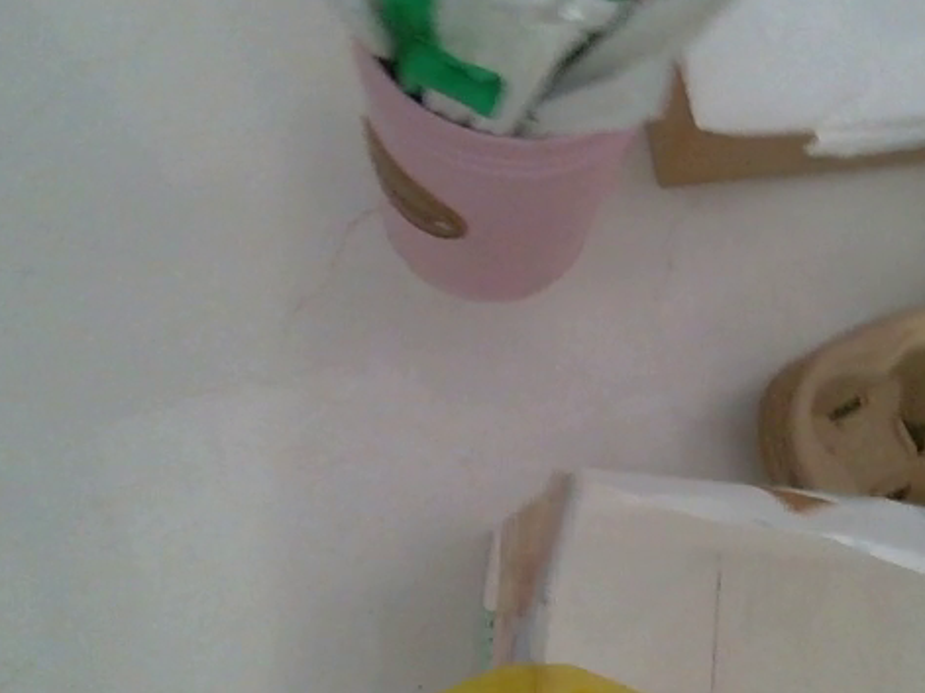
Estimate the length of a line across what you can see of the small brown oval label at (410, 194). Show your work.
Physical size ≈ 4.6 cm
Endpoints: (370, 152), (453, 238)
Apparent size = sqrt((453 - 370)^2 + (238 - 152)^2) = 120 px
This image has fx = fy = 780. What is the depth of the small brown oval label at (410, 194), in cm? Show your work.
Distance = focal length * physical size / apparent size = 780 * 4.6 / 120 = 29.9 cm
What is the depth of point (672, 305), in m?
0.387
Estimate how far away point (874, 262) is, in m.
0.404
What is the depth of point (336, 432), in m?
0.359
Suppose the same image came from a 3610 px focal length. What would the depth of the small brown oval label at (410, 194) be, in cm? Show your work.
Distance = focal length * physical size / apparent size = 3610 * 4.6 / 120 = 138.4 cm
